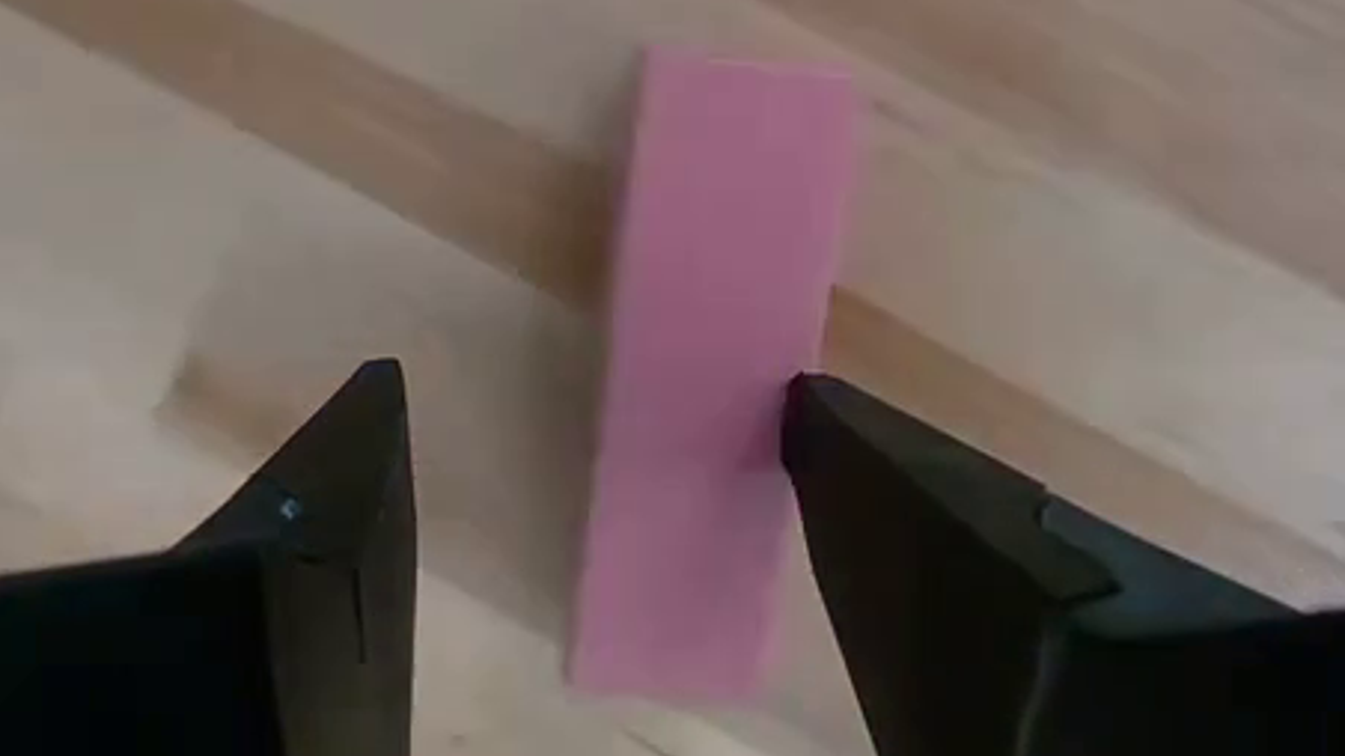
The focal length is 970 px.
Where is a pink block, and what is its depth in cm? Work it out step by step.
Location: (748, 126)
Opposite edges: (657, 693), (757, 67)
Size in the image = √((757 − 657)² + (693 − 67)²) = 634 px
True size ≈ 7.5 cm
Depth = focal length × true size ÷ size in the image = 970 × 7.5 ÷ 634 = 11.5 cm
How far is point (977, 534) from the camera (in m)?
0.067
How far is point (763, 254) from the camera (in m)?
0.109
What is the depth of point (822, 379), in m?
0.103
